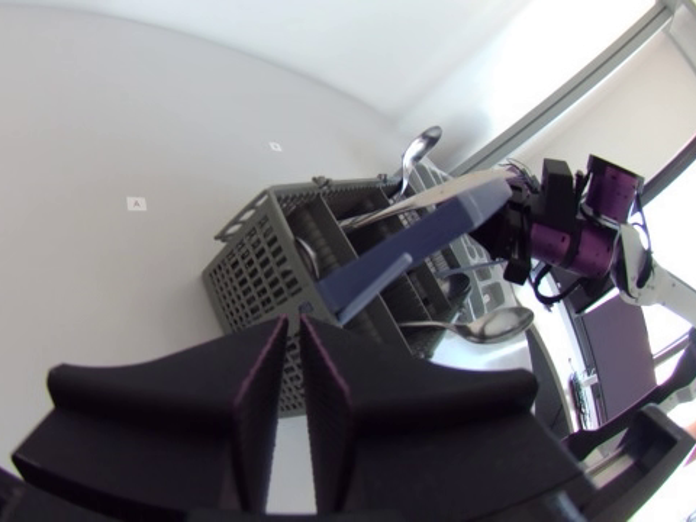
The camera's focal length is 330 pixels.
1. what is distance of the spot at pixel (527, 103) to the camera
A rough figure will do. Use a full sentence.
The spot at pixel (527, 103) is at a depth of 122cm.
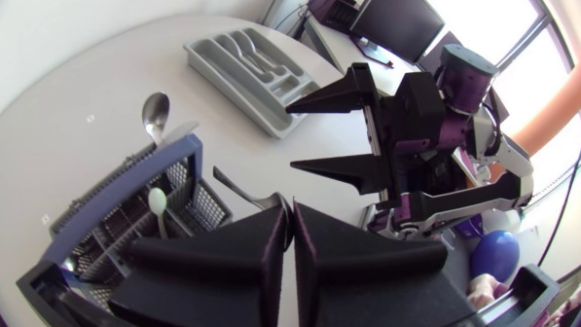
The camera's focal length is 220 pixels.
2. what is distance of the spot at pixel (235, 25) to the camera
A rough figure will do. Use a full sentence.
The spot at pixel (235, 25) is at a depth of 71cm.
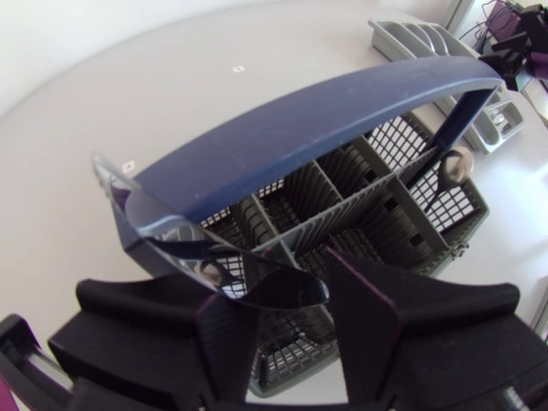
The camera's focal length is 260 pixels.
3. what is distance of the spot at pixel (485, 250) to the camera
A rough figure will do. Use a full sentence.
The spot at pixel (485, 250) is at a depth of 27cm.
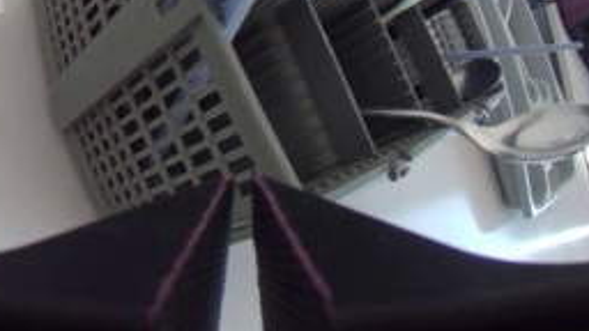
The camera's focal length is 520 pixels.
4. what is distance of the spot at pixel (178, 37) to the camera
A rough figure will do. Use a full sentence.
The spot at pixel (178, 37) is at a depth of 16cm.
